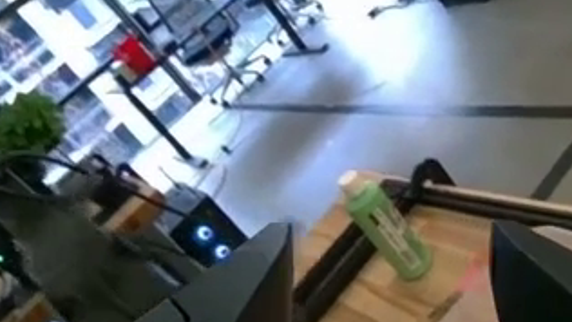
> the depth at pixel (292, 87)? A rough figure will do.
The depth is 4.5 meters.
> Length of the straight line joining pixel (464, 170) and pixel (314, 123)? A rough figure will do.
Roughly 1.5 meters.
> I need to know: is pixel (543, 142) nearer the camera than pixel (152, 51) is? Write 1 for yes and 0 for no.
1
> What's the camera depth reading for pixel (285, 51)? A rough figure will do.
Its depth is about 5.2 meters.
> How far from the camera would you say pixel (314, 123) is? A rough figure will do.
Depth: 3.7 meters.
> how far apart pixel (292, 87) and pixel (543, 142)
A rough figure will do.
Straight line: 2.6 meters.
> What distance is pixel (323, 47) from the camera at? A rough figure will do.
It's 4.8 meters away.
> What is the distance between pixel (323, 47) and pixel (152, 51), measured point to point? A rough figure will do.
Straight line: 1.3 meters.
